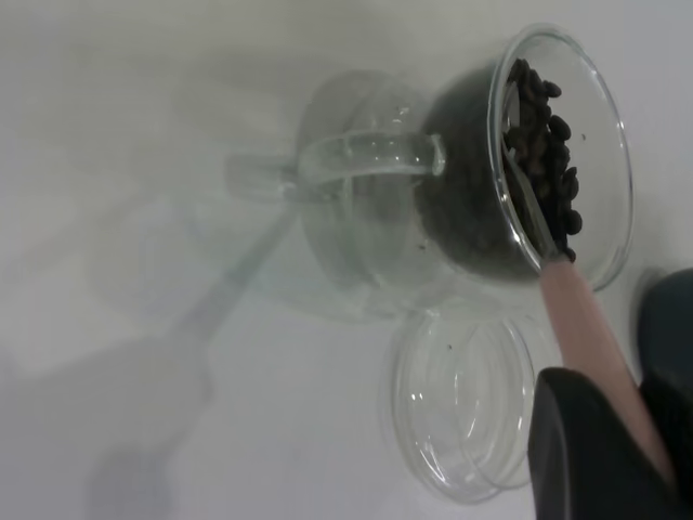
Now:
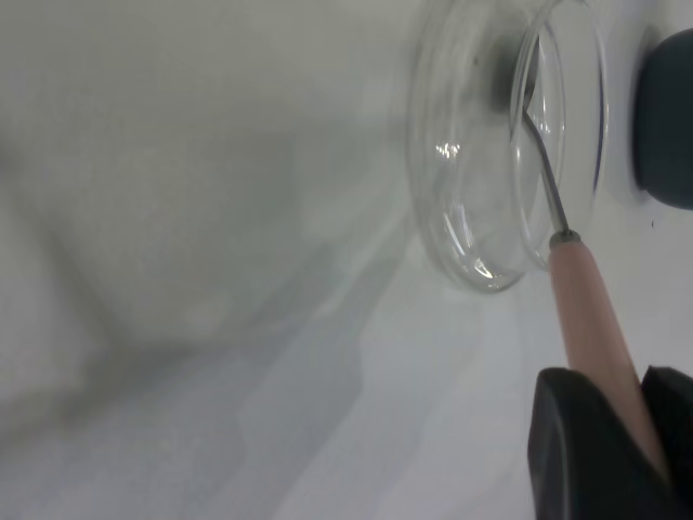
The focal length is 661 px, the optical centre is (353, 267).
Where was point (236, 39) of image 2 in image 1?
[276, 370]
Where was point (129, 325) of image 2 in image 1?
out of view
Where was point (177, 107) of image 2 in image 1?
[241, 414]
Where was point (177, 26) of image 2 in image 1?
[242, 372]
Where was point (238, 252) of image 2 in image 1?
[277, 490]
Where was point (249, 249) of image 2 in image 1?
[285, 488]
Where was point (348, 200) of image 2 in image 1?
[355, 448]
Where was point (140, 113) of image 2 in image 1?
[221, 421]
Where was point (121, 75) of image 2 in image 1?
[212, 404]
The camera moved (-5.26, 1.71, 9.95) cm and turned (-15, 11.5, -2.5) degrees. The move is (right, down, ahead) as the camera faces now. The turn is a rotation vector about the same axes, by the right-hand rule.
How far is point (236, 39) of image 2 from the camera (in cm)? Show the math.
Match in image 1: (276, 370)
Lens distortion: small
Corrected for the turn = (276, 370) rotated by (15, -11.5, 2.5) degrees = (136, 189)
Shift in y = 189 − 39 = 150 px
Pixels from centre = 189 − 267 = -78 px
Depth = (focal length × move down − pixels from centre × move ahead) / shift = (661 × 1.71 − (-78) × 9.95) / 150 = (1130.31 − (-776.1)) / 150 = 1906.41 / 150 = 12.7 cm
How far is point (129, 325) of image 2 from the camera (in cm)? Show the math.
Match in image 1: out of view, so can't triangulate
Depth by eye ≈ 11.6 cm
